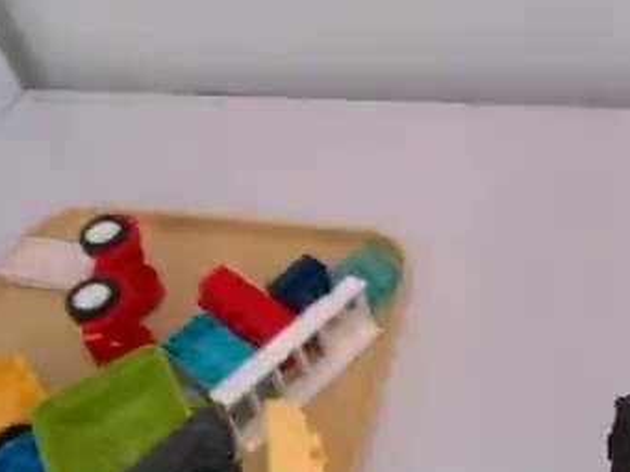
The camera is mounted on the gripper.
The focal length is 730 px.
Query: Should the end effector go left or right so it's aligned with the tan tray located at [8, 326]?
Result: left
Query: How far forward of the tool tip is the tan tray located at [8, 326], along the tool axis (millimeters)? No need to be exact. Number only.
Result: 285
